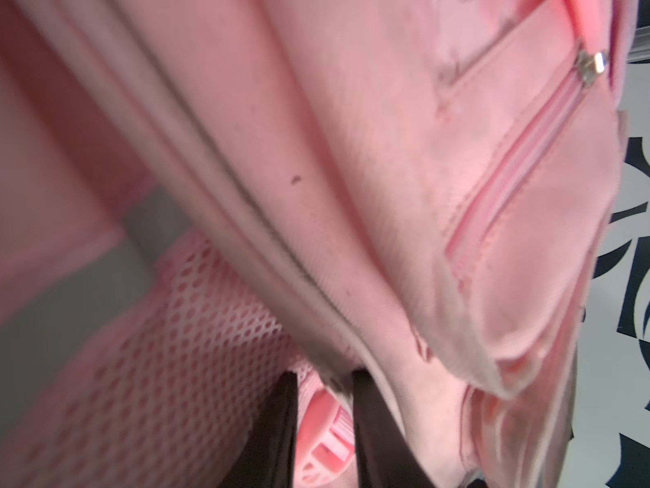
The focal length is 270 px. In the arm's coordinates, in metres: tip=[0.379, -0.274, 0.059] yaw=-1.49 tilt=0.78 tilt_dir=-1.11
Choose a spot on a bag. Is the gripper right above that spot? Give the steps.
Bag: pixel (384, 149)
Spot straight below the gripper: (305, 381)
Offset right in the image ≈ -0.005 m, after correcting for the viewing angle (in raw pixels, the point is right of the landing spot)
Offset up in the image ≈ 0.074 m
Image right, in the arm's axes = (cos(yaw), sin(yaw)) = (cos(-1.49), sin(-1.49)) = (0.081, -0.997)
Image up, in the arm's axes = (-sin(yaw), cos(yaw)) = (0.997, 0.081)
Move = offset right × image right + offset up × image up = -0.005 × (0.081, -0.997) + 0.074 × (0.997, 0.081) = (0.073, 0.011) m
Target = tip + move = (0.379, -0.274) + (0.073, 0.011) = (0.452, -0.263) m
Length of the move = √(0.073² + 0.011²) = 0.074 m
Lined up (within 0.02 m)? 0.074 ≥ 0.02, so no
